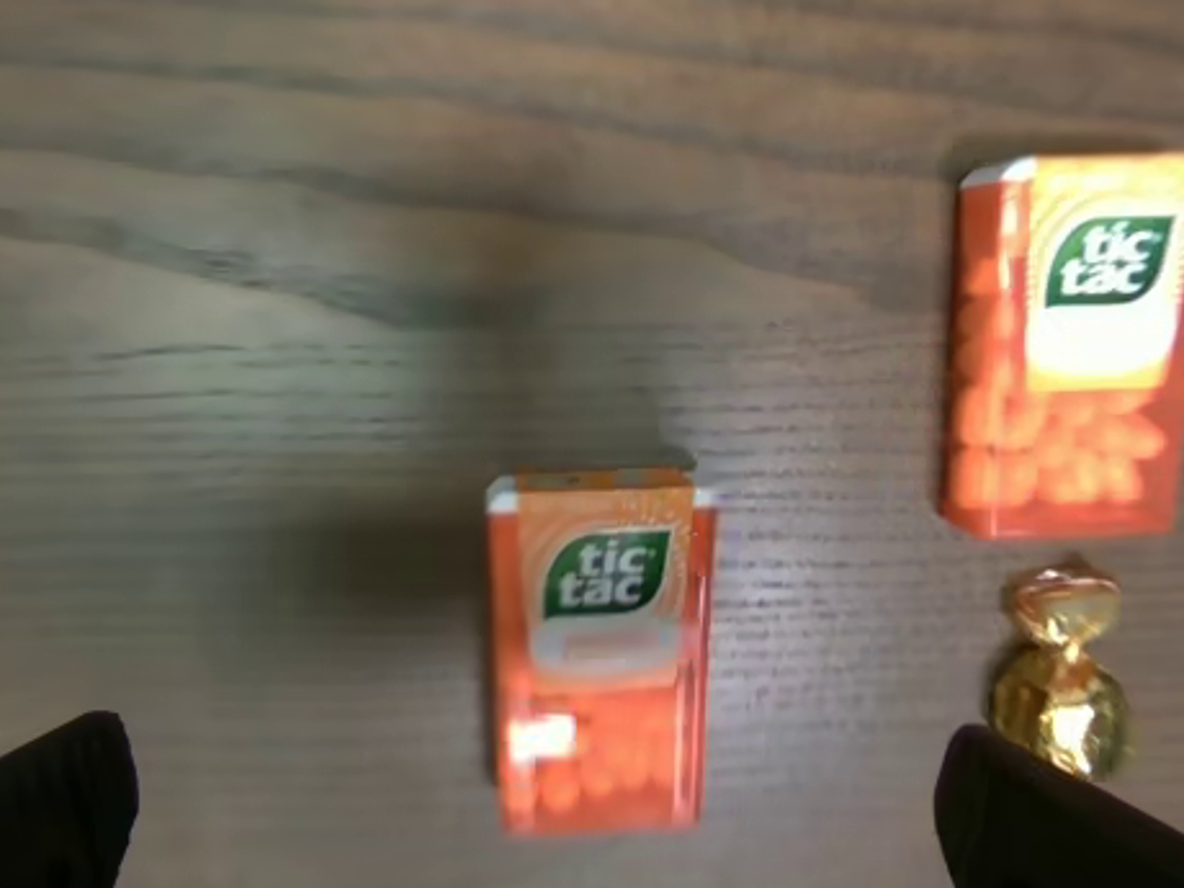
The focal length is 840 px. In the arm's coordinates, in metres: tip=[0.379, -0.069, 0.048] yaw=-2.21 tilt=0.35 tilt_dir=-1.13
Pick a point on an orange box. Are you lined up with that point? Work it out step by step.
Orange box: pixel (595, 652)
Going straight down, the gripper lands at: (492, 639)
Offset right in the image ≈ 0.018 m
Offset up in the image ≈ -0.003 m
Image right, in the arm's axes = (cos(yaw), sin(yaw)) = (cos(-2.21), sin(-2.21)) = (-0.597, -0.803)
Image up, in the arm's axes = (-sin(yaw), cos(yaw)) = (0.803, -0.597)
Move = offset right × image right + offset up × image up = 0.018 × (-0.597, -0.803) + (-0.003) × (0.803, -0.597) = (-0.013, -0.013) m
Goal = tip + move = (0.379, -0.069) + (-0.013, -0.013) = (0.366, -0.082) m
Distance to move = √((-0.013)² + (-0.013)²) = 0.018 m
Lined up (within 0.02 m)? 0.018 < 0.02, so yes
